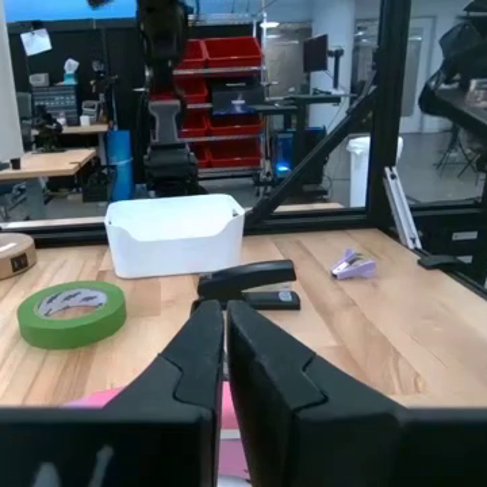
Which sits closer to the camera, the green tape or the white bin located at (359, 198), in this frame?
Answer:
the green tape
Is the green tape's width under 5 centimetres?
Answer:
no
